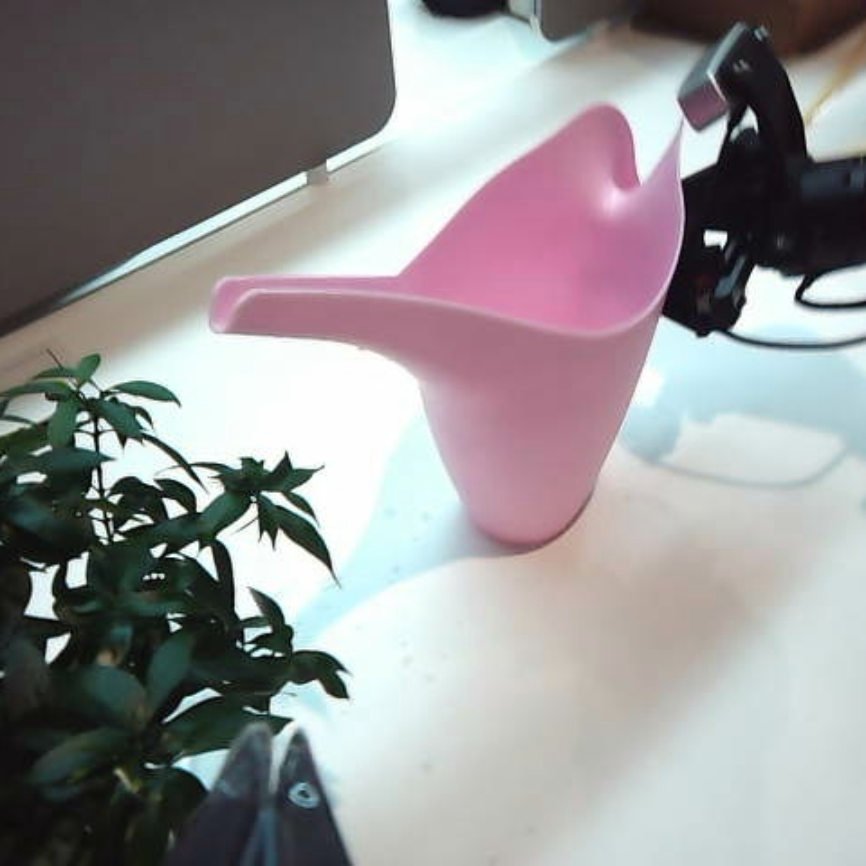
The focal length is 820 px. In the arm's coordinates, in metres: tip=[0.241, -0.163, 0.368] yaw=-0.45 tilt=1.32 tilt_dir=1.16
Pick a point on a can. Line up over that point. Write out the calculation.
Can: pixel (540, 359)
Where the gripper would land: below the picture
Error right in the picture ≈ 0.068 m
Error up in the picture ≈ 0.254 m
Picture right, in the arm's axes = (cos(yaw), sin(yaw)) = (cos(-0.45), sin(-0.45)) = (0.900, -0.435)
Picture up, in the arm's axes = (-sin(yaw), cos(yaw)) = (0.435, 0.900)
Move = error right * picture right + error up * picture up = 0.068 * (0.900, -0.435) + 0.254 * (0.435, 0.900) = (0.172, 0.199) m
New position = tip + move = (0.241, -0.163) + (0.172, 0.199) = (0.413, 0.036) m
Length of the move = sqrt(0.172^2 + 0.199^2) = 0.263 m
Lined up before moving (within 0.02 m)? 0.263 >= 0.02, so no
